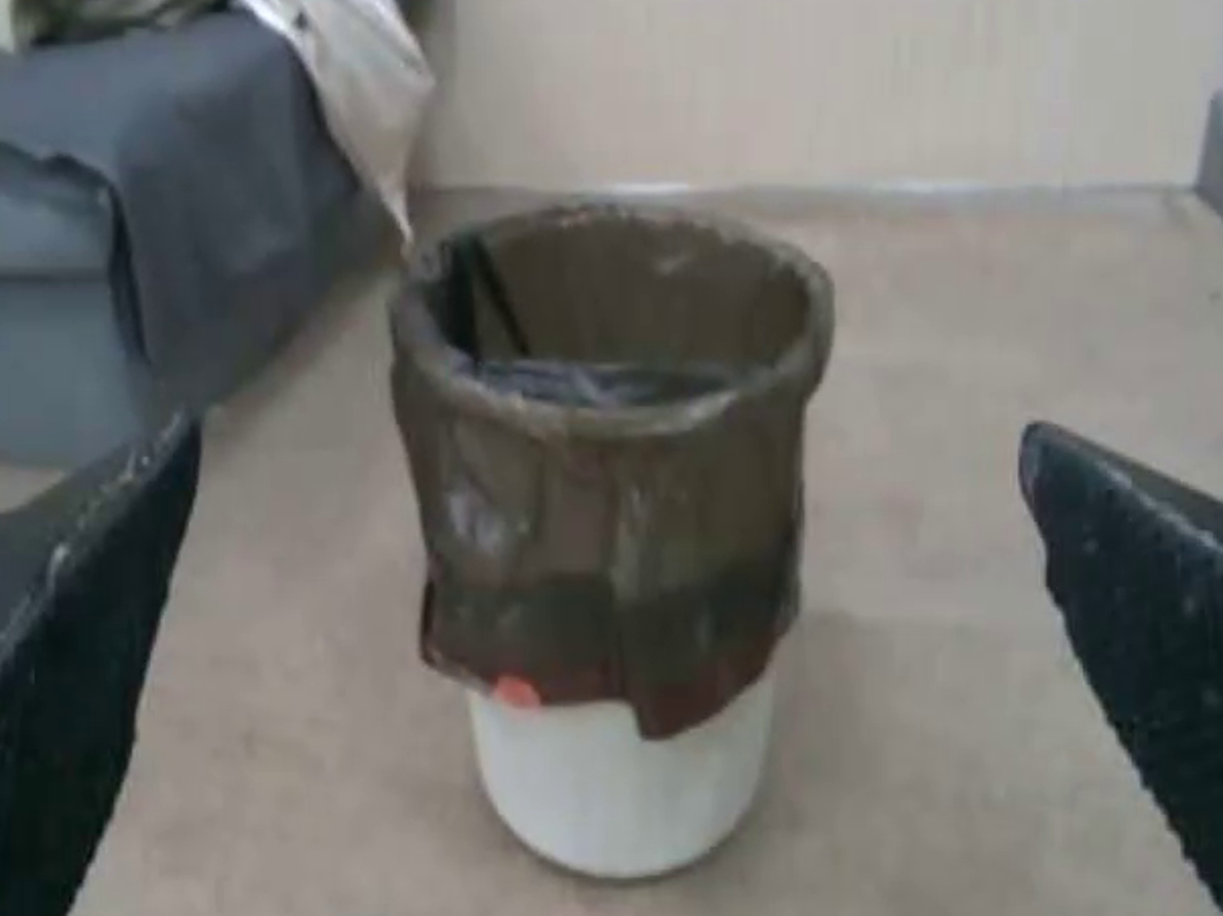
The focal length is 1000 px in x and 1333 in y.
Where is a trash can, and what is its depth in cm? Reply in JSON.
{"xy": [616, 535], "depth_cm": 49.1}
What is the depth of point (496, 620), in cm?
52.3
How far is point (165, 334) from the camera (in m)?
0.947
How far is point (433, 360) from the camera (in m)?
0.523
